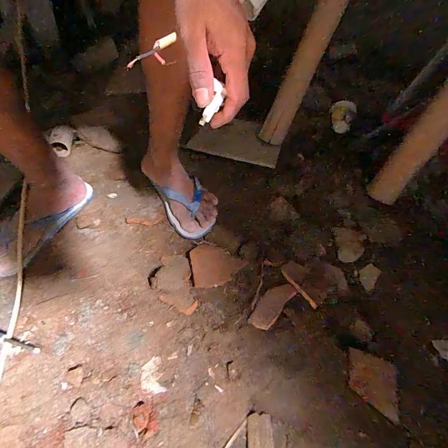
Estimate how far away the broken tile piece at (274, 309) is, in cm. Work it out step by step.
Opposite edges: (288, 283), (255, 327)
Actual size ≈ 9.6 cm
Size in the image = √((288 − 255)² + (327 − 283)²) = 55 px
Focal length ≈ 280 px
Distance from the camera = focal length × actual size ÷ size in the image = 280 × 9.6 ÷ 55 = 48.9 cm
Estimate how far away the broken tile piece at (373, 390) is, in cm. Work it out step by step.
Opposite edges: (349, 348), (397, 424)
Actual size ≈ 13.1 cm
Size in the image = √((397 − 349)² + (424 − 348)²) = 90 px
Distance from the camera = focal length × actual size ÷ size in the image = 280 × 13.1 ÷ 90 = 40.8 cm
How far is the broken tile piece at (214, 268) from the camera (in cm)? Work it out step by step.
Opposite edges: (189, 263), (247, 263)
Actual size ≈ 10.8 cm
Size in the image = 247 − 189 = 58 px
Distance from the camera = focal length × actual size ÷ size in the image = 280 × 10.8 ÷ 58 = 52.1 cm
